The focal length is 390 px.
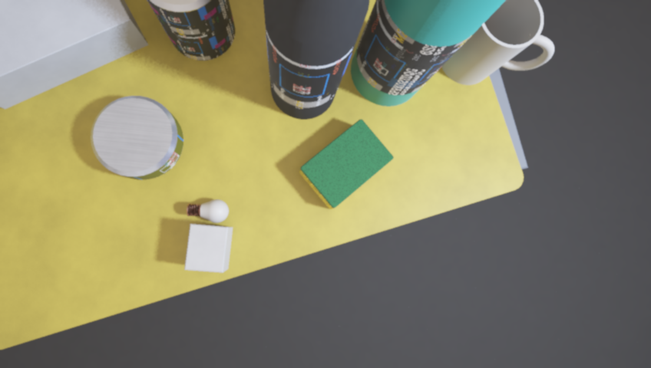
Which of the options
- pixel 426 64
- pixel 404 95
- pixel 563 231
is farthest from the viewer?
pixel 563 231

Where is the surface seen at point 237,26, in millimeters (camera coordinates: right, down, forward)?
(-103, -185, 462)

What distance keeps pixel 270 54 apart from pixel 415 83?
0.15m

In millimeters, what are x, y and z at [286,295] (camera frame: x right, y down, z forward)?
(-123, 354, 1248)

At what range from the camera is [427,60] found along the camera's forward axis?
34.2 centimetres

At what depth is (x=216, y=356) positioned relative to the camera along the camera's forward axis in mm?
1204

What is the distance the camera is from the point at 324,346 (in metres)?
1.24

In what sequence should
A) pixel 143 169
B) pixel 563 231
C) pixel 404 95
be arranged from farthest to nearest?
pixel 563 231 → pixel 404 95 → pixel 143 169

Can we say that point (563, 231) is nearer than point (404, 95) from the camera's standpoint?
No

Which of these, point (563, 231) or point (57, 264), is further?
point (563, 231)

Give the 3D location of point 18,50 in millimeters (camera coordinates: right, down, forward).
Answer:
(-295, -129, 379)

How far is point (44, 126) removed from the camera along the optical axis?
0.43m

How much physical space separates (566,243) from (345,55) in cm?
137.4

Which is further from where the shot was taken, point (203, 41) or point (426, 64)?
point (203, 41)

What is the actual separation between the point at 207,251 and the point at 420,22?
282 mm

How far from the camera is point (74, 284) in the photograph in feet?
1.35

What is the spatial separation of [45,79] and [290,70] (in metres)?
0.28

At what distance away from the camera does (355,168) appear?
42.5 cm

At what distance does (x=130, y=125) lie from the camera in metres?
0.40

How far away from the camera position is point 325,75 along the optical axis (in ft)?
1.09

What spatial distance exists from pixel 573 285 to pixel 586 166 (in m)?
0.42

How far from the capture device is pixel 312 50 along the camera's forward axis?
0.925 ft

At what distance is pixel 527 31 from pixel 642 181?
1391 millimetres
